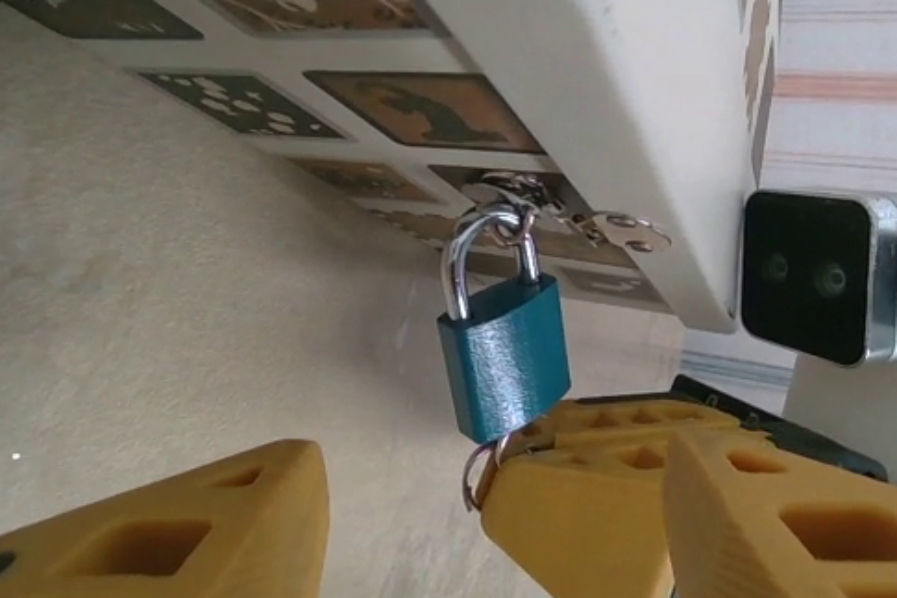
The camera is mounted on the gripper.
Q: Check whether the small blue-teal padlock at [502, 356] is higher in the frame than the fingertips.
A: yes
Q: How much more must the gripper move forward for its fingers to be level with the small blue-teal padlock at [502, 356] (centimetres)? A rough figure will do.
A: 4cm
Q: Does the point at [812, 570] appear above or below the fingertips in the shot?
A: below
